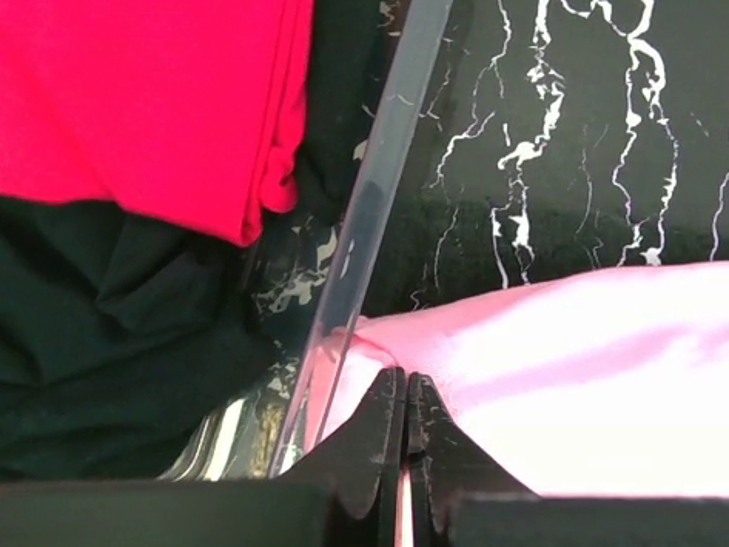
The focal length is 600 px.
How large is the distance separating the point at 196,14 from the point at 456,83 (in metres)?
0.127

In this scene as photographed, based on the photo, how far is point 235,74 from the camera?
0.783 ft

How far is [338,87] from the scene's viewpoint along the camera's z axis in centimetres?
24.4

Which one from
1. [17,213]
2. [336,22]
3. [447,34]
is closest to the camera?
[336,22]

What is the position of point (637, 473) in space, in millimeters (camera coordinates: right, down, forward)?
(127, 93, 263)

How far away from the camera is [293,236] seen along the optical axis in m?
0.295

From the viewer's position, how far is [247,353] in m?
0.251

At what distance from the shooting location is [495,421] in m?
0.253

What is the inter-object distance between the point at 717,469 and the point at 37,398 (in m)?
0.301

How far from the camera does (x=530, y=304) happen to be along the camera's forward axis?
24.7cm

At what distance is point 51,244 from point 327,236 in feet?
0.389

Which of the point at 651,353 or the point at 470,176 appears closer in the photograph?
the point at 651,353

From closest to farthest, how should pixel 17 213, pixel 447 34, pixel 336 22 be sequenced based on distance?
pixel 336 22, pixel 17 213, pixel 447 34

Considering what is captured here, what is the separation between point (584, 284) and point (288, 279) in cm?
13.7

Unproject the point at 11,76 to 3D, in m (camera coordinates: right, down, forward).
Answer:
(-0.138, -0.077, 0.252)

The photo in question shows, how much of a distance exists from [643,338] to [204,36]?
21.9cm

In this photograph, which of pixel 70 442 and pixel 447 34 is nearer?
pixel 70 442

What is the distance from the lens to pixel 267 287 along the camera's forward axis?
0.294 meters

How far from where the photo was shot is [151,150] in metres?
0.248

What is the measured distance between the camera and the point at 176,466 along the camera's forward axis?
11.12 inches

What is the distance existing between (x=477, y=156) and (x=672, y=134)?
0.323 ft

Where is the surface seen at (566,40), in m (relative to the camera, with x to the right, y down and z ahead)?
(0.102, -0.117, 0.301)

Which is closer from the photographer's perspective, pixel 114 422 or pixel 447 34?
pixel 114 422
